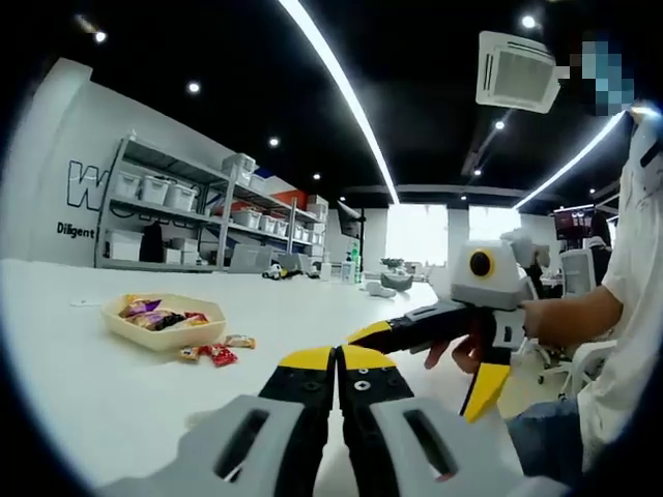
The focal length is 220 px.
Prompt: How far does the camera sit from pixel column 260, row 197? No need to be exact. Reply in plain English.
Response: Pixel column 260, row 197 sits about 10 ft away.

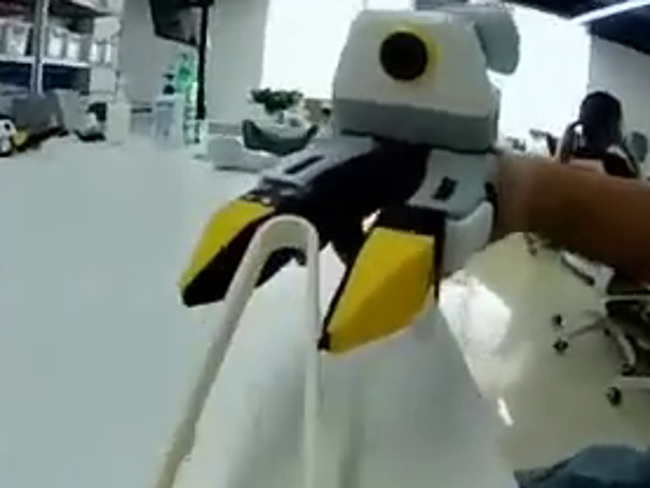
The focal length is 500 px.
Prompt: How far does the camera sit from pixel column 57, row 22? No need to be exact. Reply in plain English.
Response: Pixel column 57, row 22 sits about 12 ft away.

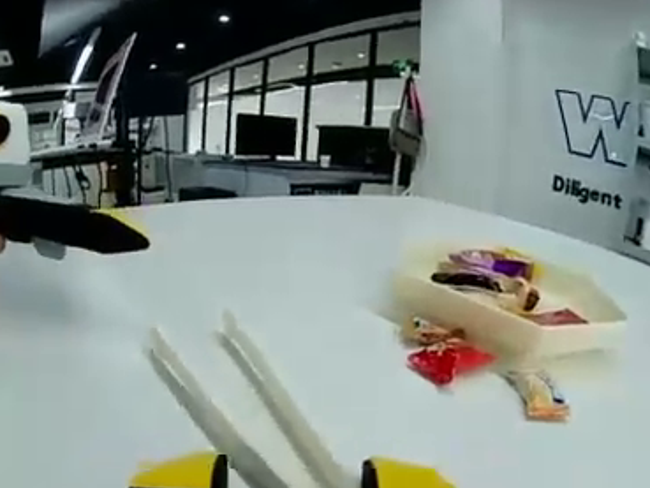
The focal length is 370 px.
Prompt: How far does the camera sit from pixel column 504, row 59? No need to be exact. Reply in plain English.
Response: Pixel column 504, row 59 sits about 7 ft away.

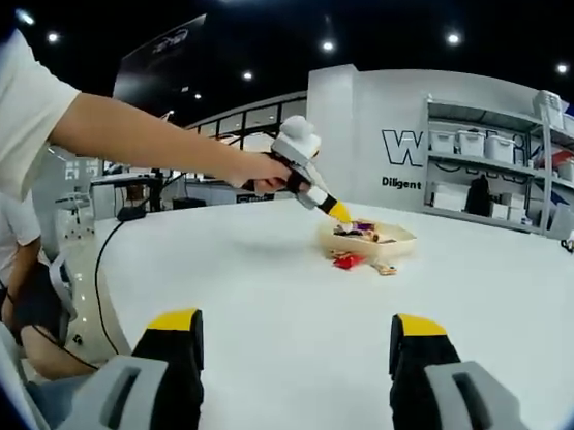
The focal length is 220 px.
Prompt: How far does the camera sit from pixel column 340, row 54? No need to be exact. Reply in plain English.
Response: Pixel column 340, row 54 sits about 8 ft away.

